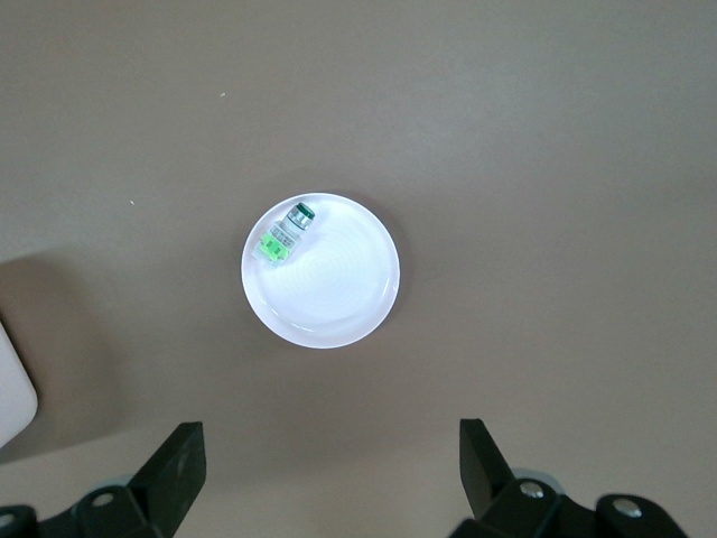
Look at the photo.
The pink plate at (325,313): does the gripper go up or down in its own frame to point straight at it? down
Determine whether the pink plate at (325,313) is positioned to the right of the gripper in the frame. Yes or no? no
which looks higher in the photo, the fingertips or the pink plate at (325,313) the pink plate at (325,313)
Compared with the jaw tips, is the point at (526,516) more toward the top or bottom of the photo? bottom
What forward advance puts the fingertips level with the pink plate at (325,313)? around 36.1 cm
